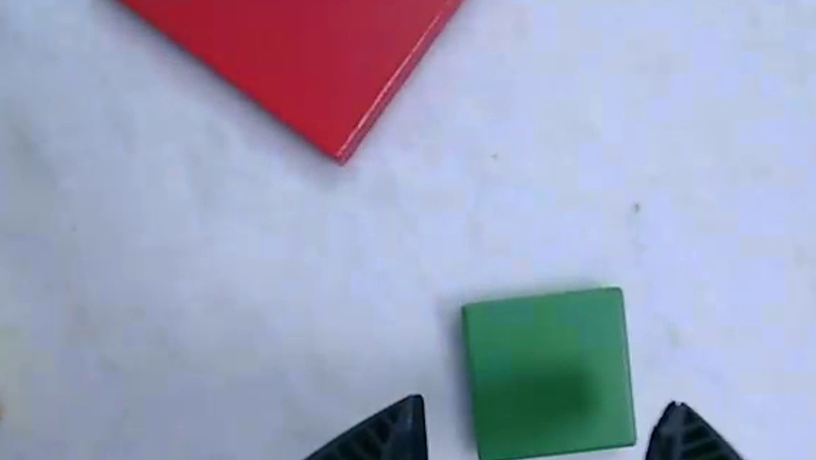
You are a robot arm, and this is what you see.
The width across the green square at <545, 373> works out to 35 millimetres.
